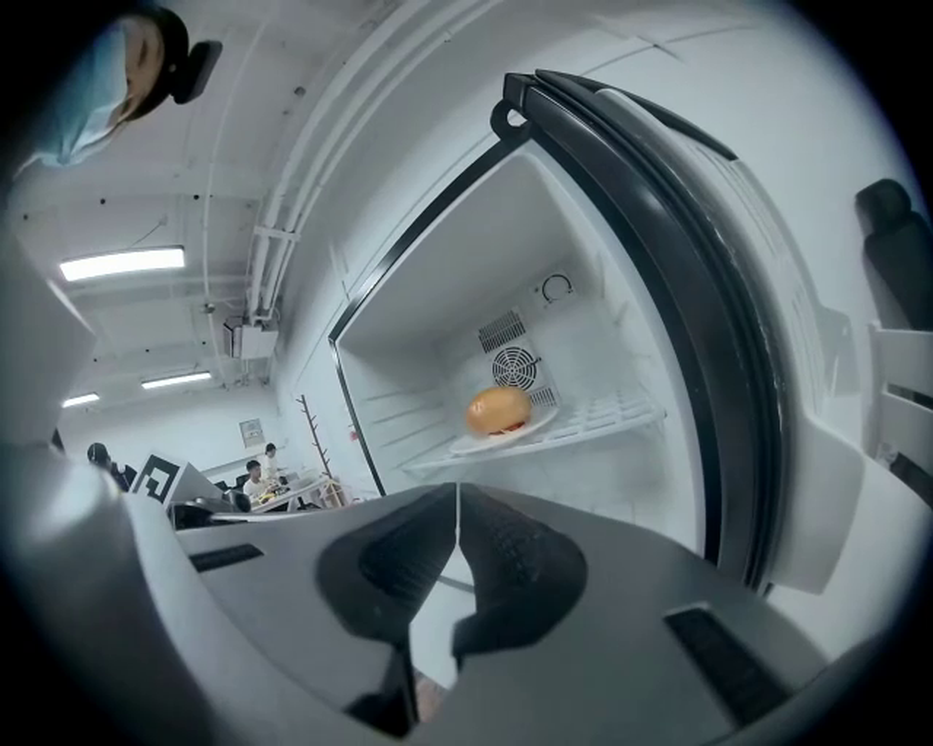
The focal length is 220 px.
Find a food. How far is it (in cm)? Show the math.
Location: (497, 410)
Opposite edges: (467, 419), (530, 400)
Apparent span = sqrt((530 - 467)^2 + (419 - 400)^2) = 66 px
Actual span ≈ 8.6 cm
Distance from the camera = focal length * actual span / apparent span = 220 * 8.6 / 66 = 28.7 cm
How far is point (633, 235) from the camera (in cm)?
9.2
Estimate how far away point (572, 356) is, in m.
0.322
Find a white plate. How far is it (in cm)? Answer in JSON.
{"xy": [529, 426], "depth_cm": 24.4}
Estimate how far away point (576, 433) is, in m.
0.186
